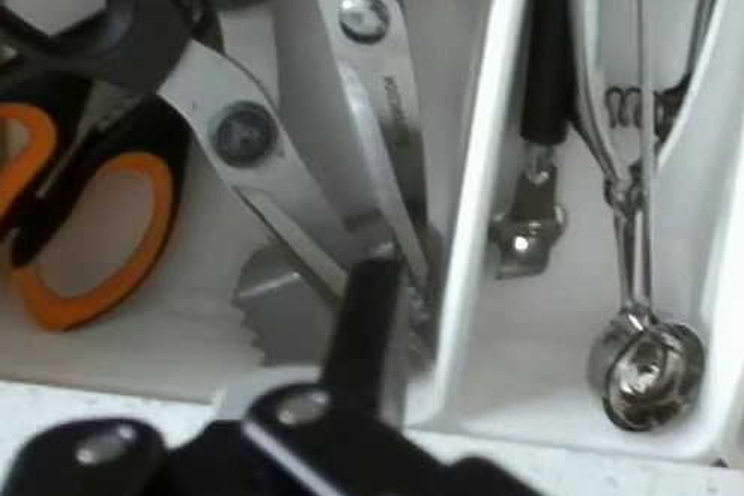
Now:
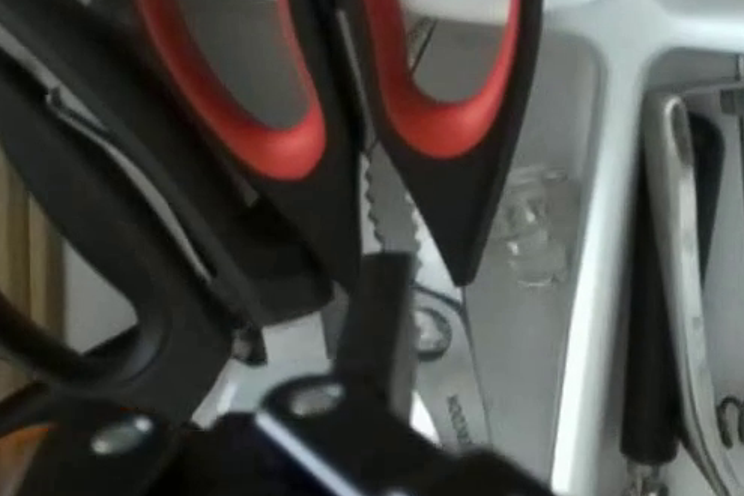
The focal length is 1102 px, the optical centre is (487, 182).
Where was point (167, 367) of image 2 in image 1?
[136, 44]
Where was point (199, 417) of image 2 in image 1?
[161, 93]
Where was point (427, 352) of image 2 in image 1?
[368, 36]
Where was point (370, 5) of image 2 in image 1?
out of view
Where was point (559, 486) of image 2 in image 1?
[475, 155]
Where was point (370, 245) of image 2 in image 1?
out of view
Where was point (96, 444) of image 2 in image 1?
on the gripper
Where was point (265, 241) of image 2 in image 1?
out of view
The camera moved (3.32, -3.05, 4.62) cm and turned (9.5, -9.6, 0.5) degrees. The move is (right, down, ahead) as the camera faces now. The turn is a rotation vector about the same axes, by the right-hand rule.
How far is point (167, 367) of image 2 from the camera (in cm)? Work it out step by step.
In image 1: (136, 44)
Lens distortion: small
With the camera's turn undone = (136, 44) rotated by (-9.5, 9.6, -0.5) degrees = (332, 232)
Parallax in x = 332 - 167 = 165 px
Pixels from centre = 332 - 487 = -155 px
Depth = (focal length × move right - pixels from centre × move ahead) / parallax = (1102 × 3.32 - (-155) × 4.62) / 165 = (3658.64 - (-716.1)) / 165 = 4374.74 / 165 = 26.5 cm
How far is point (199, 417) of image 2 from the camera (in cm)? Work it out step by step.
In image 1: (161, 93)
Lens distortion: small
With the camera's turn undone = (161, 93) rotated by (-9.5, 9.6, -0.5) degrees = (354, 278)
Parallax in x = 354 - 199 = 155 px
Pixels from centre = 354 - 487 = -133 px
Depth = (focal length × move right - pixels from centre × move ahead) / parallax = (1102 × 3.32 - (-133) × 4.62) / 155 = (3658.64 - (-614.46)) / 155 = 4273.1 / 155 = 27.6 cm
